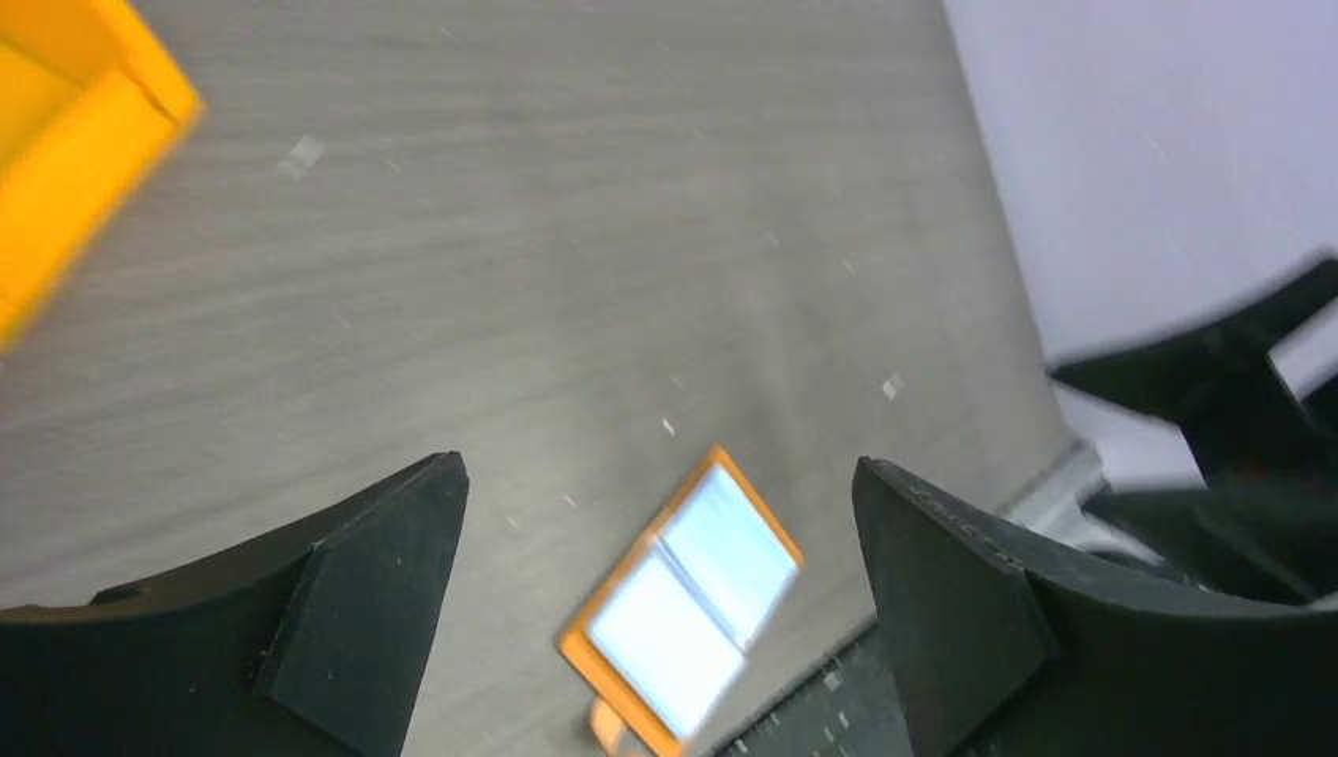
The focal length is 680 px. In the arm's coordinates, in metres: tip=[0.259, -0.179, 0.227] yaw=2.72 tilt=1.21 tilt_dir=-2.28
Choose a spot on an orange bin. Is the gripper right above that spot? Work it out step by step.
Orange bin: pixel (100, 101)
Where the gripper would land: (390, 509)
Gap right in the picture ≈ -0.125 m
Gap up in the picture ≈ 0.136 m
Picture right, in the arm's axes = (cos(yaw), sin(yaw)) = (cos(2.72), sin(2.72)) = (-0.912, 0.409)
Picture up, in the arm's axes = (-sin(yaw), cos(yaw)) = (-0.409, -0.912)
Move = gap right · picture right + gap up · picture up = -0.125 · (-0.912, 0.409) + 0.136 · (-0.409, -0.912) = (0.058, -0.175) m
Goal = tip + move = (0.259, -0.179) + (0.058, -0.175) = (0.317, -0.354) m
Length of the move = √(0.058² + (-0.175)²) = 0.184 m
Lined up (within 0.02 m)? 0.184 ≥ 0.02, so no
